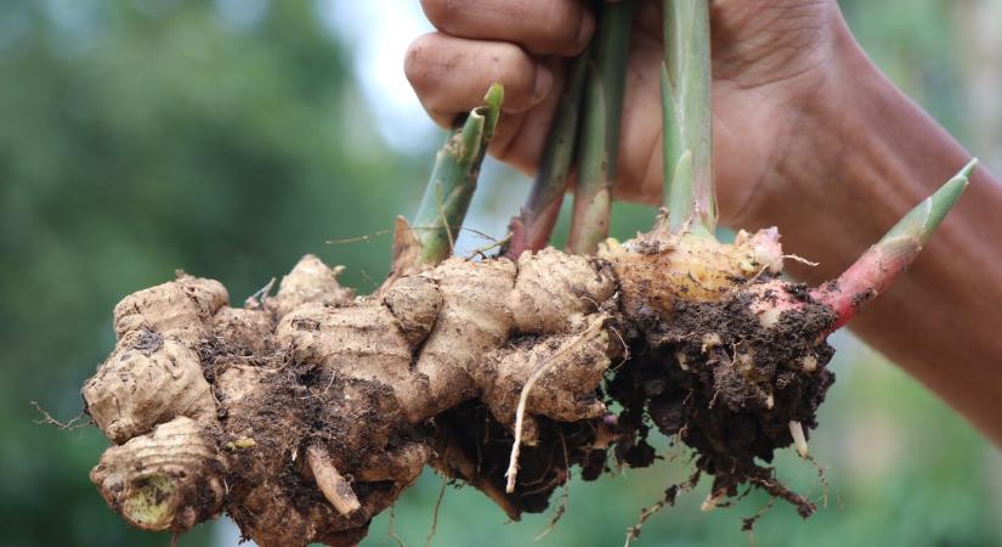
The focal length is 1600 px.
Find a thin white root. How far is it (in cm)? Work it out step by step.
Location: (525, 399)
Opposite edges: (504, 489), (596, 321)
Size in pixels = √((596 − 504)² + (489 − 321)²) = 192 px
Physical size ≈ 5.0 cm
Depth = focal length × physical size ÷ size in pixels = 1600 × 5.0 ÷ 192 = 41.7 cm
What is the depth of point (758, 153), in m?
0.536
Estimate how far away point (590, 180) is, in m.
0.494
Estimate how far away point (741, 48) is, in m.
0.525
